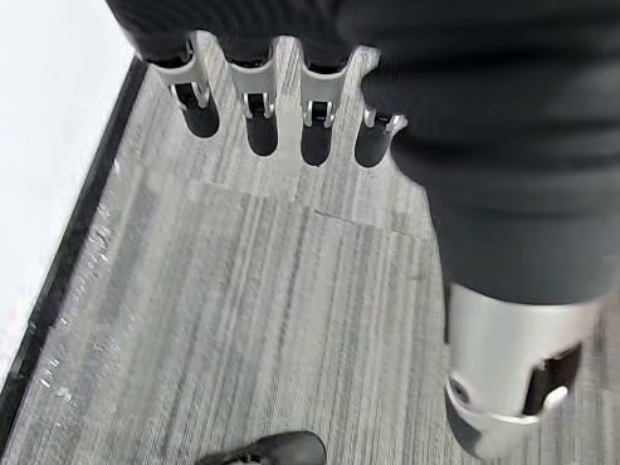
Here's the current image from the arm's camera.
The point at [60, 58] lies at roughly 47.8 centimetres from the camera.
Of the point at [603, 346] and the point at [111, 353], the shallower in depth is the point at [111, 353].
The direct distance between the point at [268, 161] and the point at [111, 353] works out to 40.2 centimetres.
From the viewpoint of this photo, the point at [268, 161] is 70.4 centimetres away.
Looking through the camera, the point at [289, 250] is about 65.2 centimetres away.
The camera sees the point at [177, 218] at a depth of 63.6 centimetres.
